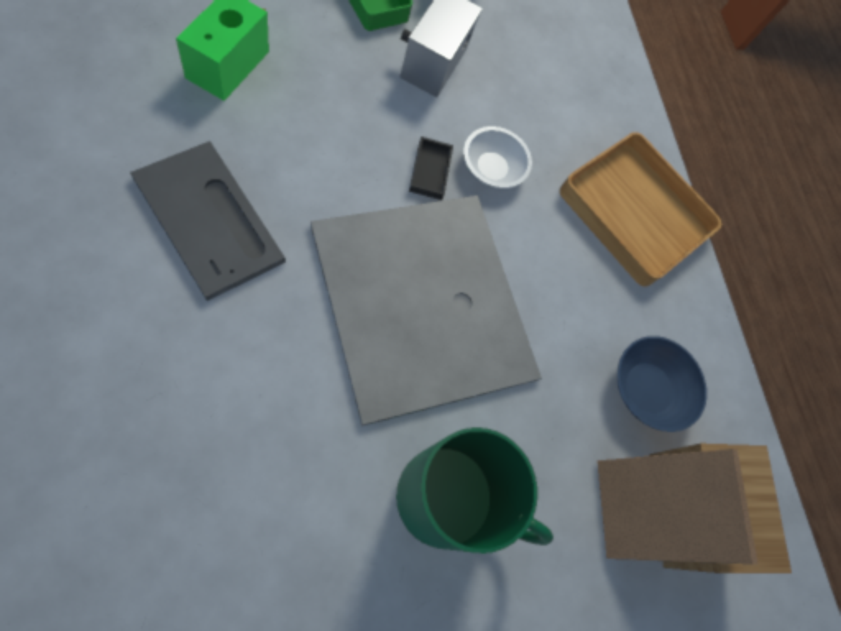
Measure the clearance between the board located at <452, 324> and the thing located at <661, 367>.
about 0.077 m
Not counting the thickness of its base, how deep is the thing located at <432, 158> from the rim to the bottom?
about 0.010 m
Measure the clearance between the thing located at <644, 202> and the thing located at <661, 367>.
about 0.070 m
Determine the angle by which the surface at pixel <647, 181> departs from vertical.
about 90 degrees
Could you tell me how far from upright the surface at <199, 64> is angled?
about 0 degrees
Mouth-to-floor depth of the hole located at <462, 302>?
about 0.004 m
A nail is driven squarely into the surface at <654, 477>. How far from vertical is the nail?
about 58 degrees
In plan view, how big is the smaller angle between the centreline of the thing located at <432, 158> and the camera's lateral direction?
about 80 degrees
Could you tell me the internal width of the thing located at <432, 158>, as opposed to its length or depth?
about 0.033 m
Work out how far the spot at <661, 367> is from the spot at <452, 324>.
about 0.238 m
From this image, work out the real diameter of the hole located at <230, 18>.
about 0.025 m
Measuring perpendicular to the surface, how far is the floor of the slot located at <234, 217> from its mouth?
about 0.007 m
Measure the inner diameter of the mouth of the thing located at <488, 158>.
about 0.072 m
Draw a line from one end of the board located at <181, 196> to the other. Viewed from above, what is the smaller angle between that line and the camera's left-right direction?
about 56 degrees
